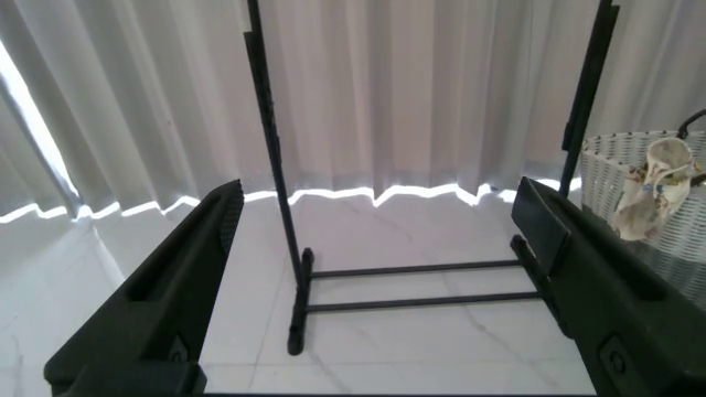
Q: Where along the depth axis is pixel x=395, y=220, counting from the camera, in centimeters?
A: I'd say 142.1 cm.
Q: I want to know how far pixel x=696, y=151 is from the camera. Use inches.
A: 32.9 in.
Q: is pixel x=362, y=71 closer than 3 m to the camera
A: yes
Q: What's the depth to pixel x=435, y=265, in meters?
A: It's roughly 1.159 m from the lens.
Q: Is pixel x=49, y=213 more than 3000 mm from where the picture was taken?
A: no
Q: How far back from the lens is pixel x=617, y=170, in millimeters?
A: Roughly 736 mm.
